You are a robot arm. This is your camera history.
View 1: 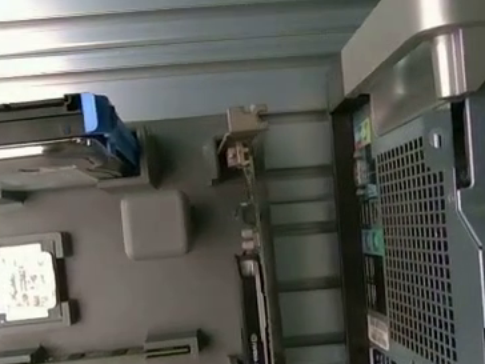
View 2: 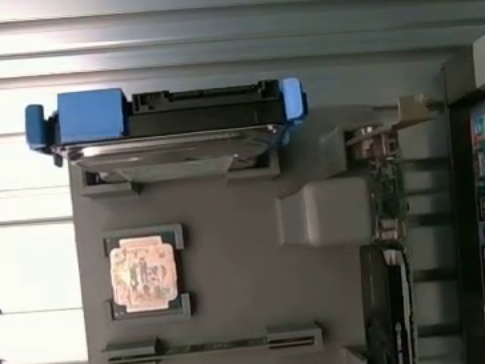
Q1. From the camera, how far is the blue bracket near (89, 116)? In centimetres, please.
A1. 21.4

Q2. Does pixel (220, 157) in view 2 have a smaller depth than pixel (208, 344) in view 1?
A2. Yes.

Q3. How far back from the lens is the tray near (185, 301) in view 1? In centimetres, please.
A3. 35.6

